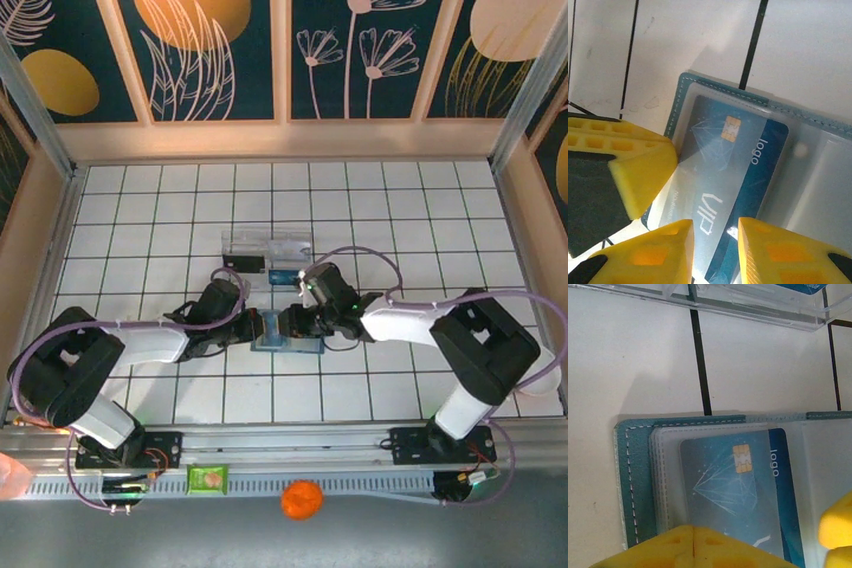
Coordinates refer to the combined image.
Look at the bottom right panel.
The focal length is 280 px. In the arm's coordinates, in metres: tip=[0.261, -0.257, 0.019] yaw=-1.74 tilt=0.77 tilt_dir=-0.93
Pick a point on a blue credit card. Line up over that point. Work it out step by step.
Blue credit card: pixel (732, 495)
Going straight down, the gripper lands at: (673, 533)
Gap right in the image ≈ 0.021 m
Gap up in the image ≈ 0.014 m
Image right, in the arm's axes = (cos(yaw), sin(yaw)) = (cos(-1.74), sin(-1.74)) = (-0.168, -0.986)
Image up, in the arm's axes = (-sin(yaw), cos(yaw)) = (0.986, -0.168)
Move = gap right · image right + gap up · image up = 0.021 · (-0.168, -0.986) + 0.014 · (0.986, -0.168) = (0.010, -0.023) m
New position = tip + move = (0.261, -0.257) + (0.010, -0.023) = (0.271, -0.280) m
Length of the move = √(0.010² + (-0.023)²) = 0.025 m
Lined up before moving (within 0.02 m)? 0.025 ≥ 0.02, so no
